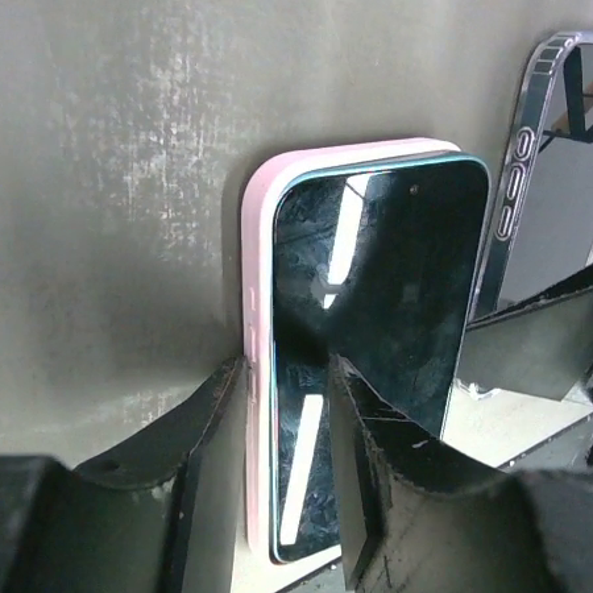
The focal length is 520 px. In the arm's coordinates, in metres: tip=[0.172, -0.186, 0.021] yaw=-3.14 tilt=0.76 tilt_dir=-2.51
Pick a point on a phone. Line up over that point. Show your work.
Phone: at (363, 233)
Going straight down, the gripper lands at: (286, 370)
Error right in the image ~ 0.022 m
Error up in the image ~ 0.038 m
Image right, in the arm's axes = (cos(yaw), sin(yaw)) = (cos(-3.14), sin(-3.14)) = (-1.000, -0.002)
Image up, in the arm's axes = (-sin(yaw), cos(yaw)) = (0.002, -1.000)
Move = error right * image right + error up * image up = 0.022 * (-1.000, -0.002) + 0.038 * (0.002, -1.000) = (-0.022, -0.038) m
New position = tip + move = (0.172, -0.186) + (-0.022, -0.038) = (0.150, -0.224) m
Length of the move = sqrt((-0.022)**2 + (-0.038)**2) = 0.044 m
Lined up already (within 0.02 m)? 0.044 >= 0.02, so no
